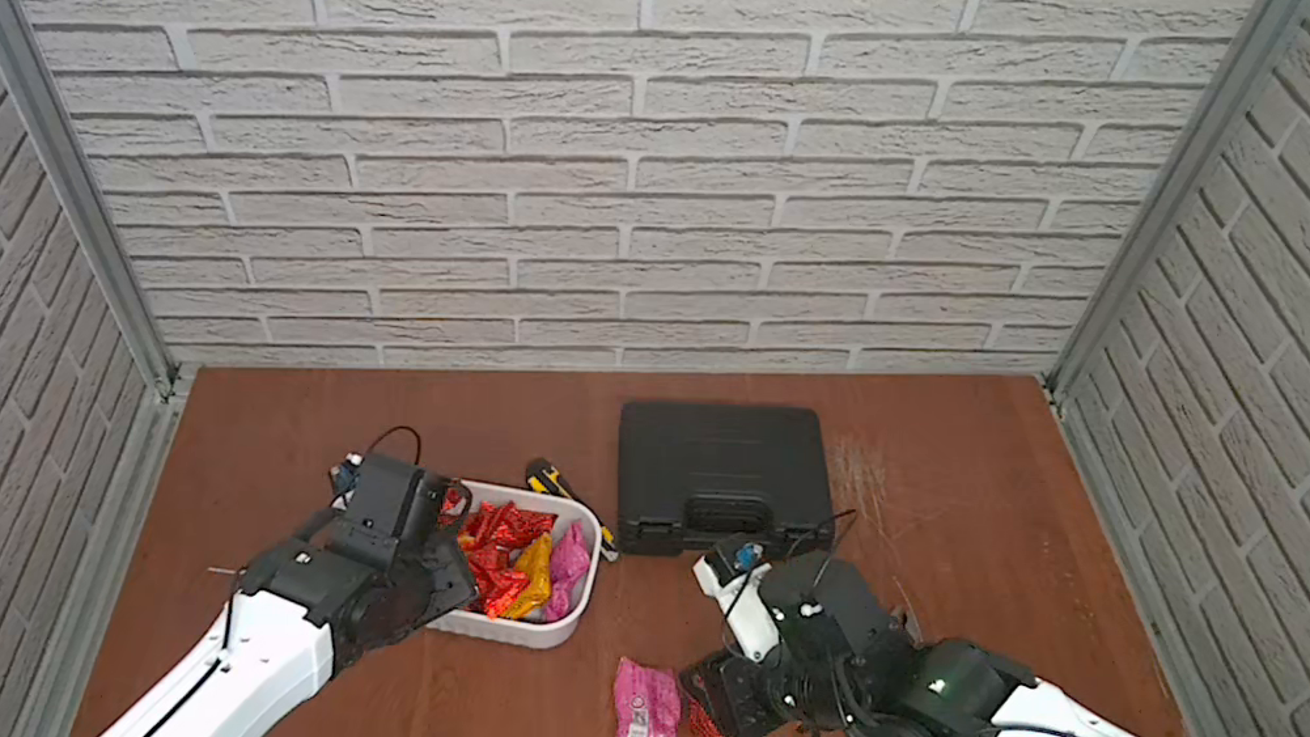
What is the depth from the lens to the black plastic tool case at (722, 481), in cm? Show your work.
Opposite edges: (617, 481), (827, 481)
True span ≈ 23.7 cm
Span in pixels = 827 - 617 = 210 px
Focal length ≈ 950 px
Distance from the camera = focal length * true span / span in pixels = 950 * 23.7 / 210 = 107.2 cm
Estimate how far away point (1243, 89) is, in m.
0.93
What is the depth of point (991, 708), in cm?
55.2
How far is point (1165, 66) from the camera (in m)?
0.94
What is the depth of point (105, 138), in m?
1.02
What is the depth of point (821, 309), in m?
1.20
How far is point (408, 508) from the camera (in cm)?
65.2
